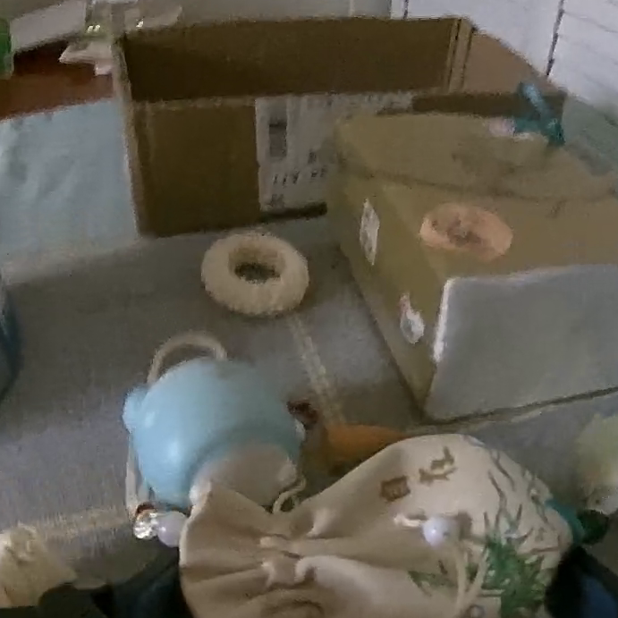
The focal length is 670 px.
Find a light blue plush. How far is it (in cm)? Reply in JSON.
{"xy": [208, 426], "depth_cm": 16.5}
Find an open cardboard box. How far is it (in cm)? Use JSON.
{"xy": [289, 104], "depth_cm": 26.8}
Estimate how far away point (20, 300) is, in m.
0.259
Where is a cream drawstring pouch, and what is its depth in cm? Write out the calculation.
Position in the image: (387, 551)
Edges: (192, 512), (548, 587)
Apparent size = √((548 − 192)² + (587 − 512)²) = 364 px
Real size ≈ 6.9 cm
Distance from the camera = focal length × real size ÷ apparent size = 670 × 6.9 ÷ 364 = 12.7 cm
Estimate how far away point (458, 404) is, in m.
0.220
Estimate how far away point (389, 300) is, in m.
0.232
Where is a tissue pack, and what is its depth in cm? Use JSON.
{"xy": [503, 274], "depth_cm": 19.0}
